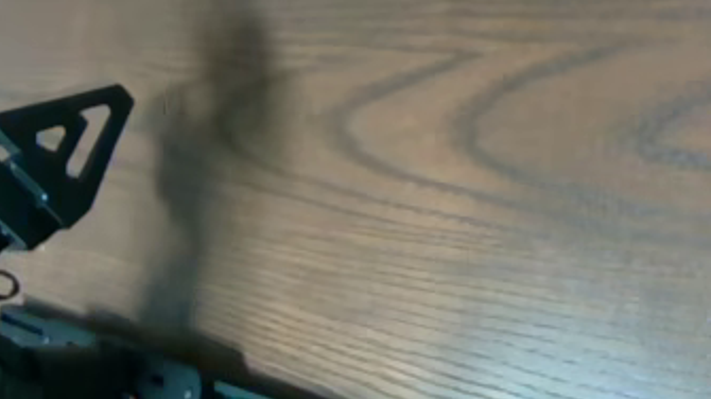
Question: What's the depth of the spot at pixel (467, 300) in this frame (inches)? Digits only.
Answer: 13.8

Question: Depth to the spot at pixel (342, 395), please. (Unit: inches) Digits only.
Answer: 15.5

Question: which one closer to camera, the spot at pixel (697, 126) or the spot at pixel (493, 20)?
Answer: spot at pixel (697, 126)

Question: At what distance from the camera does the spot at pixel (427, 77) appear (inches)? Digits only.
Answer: 15.4

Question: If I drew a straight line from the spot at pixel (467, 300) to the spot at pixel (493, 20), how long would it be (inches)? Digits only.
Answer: 5.9

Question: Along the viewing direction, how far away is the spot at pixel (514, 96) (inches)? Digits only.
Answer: 13.8

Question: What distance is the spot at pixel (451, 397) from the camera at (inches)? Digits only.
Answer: 13.7

